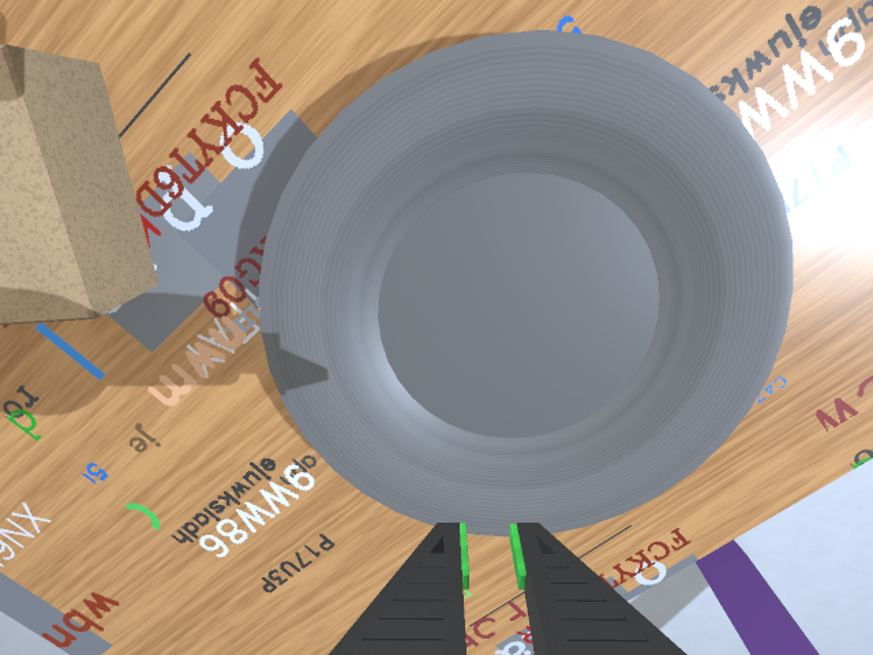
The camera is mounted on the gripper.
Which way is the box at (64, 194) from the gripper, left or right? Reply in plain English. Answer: The lateral correction needed for the box at (64, 194) is to the left.
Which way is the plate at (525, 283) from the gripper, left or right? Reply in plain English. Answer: The lateral correction needed for the plate at (525, 283) is to the right.
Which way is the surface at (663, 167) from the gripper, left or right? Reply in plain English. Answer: The lateral correction needed for the surface at (663, 167) is to the right.
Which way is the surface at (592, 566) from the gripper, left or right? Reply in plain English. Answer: The lateral correction needed for the surface at (592, 566) is to the right.
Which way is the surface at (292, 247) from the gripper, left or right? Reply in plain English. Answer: The lateral correction needed for the surface at (292, 247) is to the left.
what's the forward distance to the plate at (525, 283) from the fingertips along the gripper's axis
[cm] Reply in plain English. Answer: Counting only the direction the gripper points, the plate at (525, 283) is ahead of the jaw tips by 7.7 centimetres.
